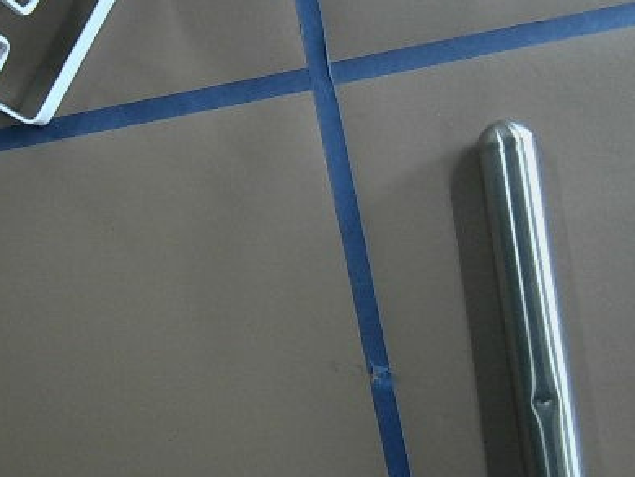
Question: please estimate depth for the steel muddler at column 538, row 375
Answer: roughly 32.3 cm

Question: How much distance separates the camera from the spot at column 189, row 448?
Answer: roughly 33.9 cm

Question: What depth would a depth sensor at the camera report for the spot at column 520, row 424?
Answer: roughly 33.2 cm

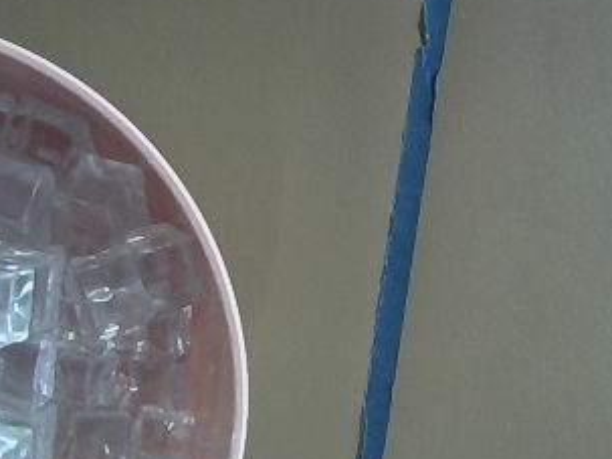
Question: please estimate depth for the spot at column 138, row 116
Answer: roughly 34.1 cm

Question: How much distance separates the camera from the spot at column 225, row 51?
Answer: roughly 33.8 cm

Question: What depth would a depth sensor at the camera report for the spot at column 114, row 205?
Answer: roughly 29.7 cm

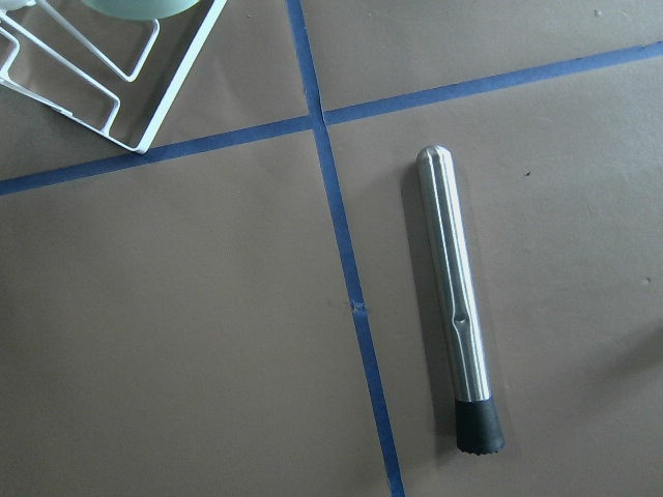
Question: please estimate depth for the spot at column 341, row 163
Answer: roughly 33.6 cm

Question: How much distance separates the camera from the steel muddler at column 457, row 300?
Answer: roughly 32.3 cm

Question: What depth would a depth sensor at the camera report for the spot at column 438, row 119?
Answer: roughly 33.6 cm

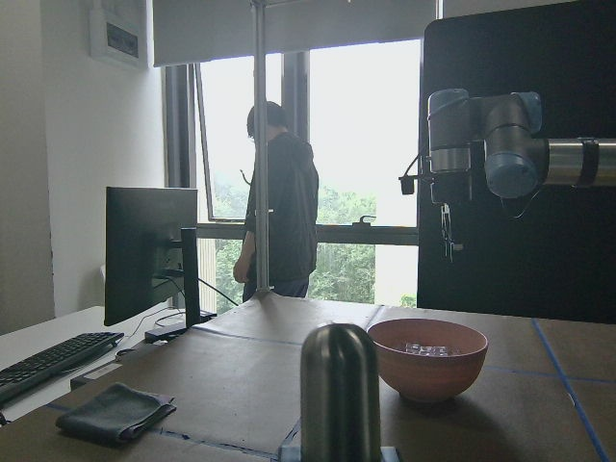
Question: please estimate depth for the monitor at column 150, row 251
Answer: roughly 118.5 cm

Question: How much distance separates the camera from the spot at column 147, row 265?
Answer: roughly 117.1 cm

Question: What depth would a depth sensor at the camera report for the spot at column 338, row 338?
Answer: roughly 13.9 cm

